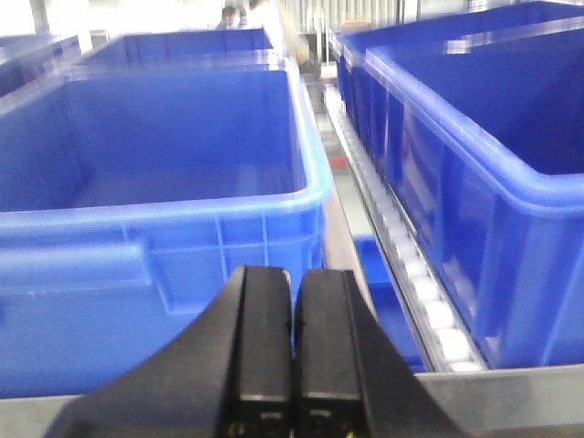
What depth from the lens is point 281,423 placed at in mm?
78

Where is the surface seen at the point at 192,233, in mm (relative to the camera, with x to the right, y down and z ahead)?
(-51, 20, 260)

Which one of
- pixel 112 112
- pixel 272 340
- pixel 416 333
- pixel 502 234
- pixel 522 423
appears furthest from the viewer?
pixel 112 112

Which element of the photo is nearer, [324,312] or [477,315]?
[324,312]

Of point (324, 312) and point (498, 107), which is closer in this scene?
point (324, 312)

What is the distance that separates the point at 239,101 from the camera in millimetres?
637

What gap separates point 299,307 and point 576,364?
31.8cm

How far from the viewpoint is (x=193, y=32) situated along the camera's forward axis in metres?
1.06

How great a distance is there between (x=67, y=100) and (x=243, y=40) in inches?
22.15

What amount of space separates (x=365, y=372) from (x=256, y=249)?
7.56 inches

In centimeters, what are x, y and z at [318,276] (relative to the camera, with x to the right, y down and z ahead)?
(1.0, 2.0, 11.8)

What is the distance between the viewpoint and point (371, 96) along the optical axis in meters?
0.65

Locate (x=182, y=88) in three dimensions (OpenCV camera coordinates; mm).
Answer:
(-136, -154, 627)

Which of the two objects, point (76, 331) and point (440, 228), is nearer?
point (76, 331)

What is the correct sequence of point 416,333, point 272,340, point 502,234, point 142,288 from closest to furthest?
point 272,340 < point 142,288 < point 502,234 < point 416,333

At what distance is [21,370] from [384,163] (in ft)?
1.63

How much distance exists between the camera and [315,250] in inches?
11.21

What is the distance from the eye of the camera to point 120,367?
1.047 feet

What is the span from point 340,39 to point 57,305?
0.74m

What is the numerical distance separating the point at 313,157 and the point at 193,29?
34.11 inches

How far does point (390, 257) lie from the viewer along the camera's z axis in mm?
513

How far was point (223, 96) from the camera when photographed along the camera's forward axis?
632 mm

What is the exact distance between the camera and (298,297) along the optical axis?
0.11 meters
